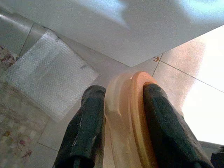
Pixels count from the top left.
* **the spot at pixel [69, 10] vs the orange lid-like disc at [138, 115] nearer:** the orange lid-like disc at [138, 115]
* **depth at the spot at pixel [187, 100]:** 71 centimetres
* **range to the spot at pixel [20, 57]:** 63 centimetres
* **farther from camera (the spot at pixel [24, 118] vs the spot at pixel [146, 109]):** the spot at pixel [24, 118]
